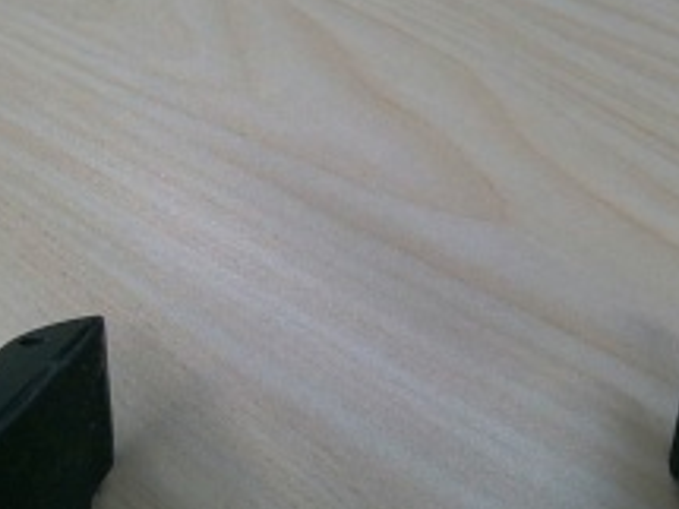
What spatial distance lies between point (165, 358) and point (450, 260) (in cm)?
5.0

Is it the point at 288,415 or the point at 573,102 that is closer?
the point at 288,415

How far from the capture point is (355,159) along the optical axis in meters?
0.13

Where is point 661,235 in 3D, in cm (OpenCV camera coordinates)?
(5.6, -0.3, 12.2)

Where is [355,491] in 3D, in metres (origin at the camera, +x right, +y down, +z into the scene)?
(0.002, 0.034, 0.097)

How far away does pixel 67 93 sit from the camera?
0.14 m

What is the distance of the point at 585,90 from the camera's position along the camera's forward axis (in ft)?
0.46

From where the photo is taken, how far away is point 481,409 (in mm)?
104

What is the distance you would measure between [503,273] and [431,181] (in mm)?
22

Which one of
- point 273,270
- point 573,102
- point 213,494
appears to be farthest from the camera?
point 573,102

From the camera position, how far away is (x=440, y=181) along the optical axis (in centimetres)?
12.7

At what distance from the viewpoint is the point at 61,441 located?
0.07 meters

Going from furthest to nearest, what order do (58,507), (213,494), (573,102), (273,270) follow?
(573,102)
(273,270)
(213,494)
(58,507)

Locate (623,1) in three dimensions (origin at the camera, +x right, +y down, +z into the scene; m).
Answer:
(0.062, -0.055, 0.155)

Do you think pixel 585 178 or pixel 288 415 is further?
pixel 585 178

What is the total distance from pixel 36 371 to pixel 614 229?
9.7 centimetres

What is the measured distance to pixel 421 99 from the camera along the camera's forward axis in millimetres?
138

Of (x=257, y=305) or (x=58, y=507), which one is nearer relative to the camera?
(x=58, y=507)

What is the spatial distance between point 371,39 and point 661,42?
6.1cm

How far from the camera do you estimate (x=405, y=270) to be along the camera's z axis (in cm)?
11.7

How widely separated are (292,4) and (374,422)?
95 mm

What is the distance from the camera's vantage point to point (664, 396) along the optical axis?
105mm

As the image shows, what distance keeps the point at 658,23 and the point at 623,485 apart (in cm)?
10.2
